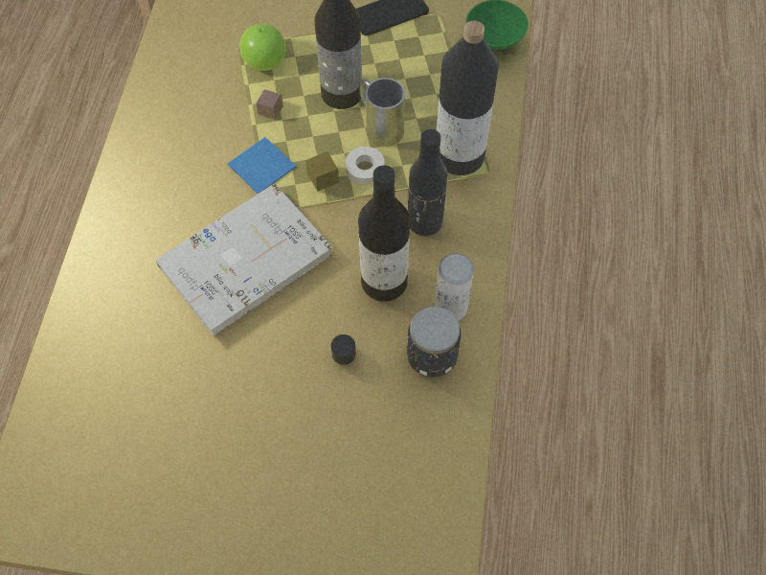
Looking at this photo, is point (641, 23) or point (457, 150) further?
point (641, 23)

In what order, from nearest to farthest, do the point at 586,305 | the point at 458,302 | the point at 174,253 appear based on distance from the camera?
the point at 458,302, the point at 174,253, the point at 586,305

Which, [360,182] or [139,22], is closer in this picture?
[360,182]

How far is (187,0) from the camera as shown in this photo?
183.7 cm

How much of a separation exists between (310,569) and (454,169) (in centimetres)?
70.7

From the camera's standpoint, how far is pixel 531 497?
2101mm

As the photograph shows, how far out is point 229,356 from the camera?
58.19 inches

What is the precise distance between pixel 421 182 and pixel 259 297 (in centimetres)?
31.6

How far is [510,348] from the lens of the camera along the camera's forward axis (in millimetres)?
2273

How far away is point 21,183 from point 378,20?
1.21m

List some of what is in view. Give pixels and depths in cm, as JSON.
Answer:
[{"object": "can", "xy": [454, 284], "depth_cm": 139.1}]

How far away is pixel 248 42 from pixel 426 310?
632mm

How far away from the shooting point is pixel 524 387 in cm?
222.5

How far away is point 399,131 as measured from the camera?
1647 millimetres

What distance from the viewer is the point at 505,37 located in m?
1.78

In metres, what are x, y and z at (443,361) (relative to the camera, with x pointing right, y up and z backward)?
(0.091, -0.111, -1.409)

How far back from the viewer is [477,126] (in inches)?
59.98

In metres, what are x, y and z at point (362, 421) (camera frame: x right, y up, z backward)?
(-0.031, -0.202, -1.427)
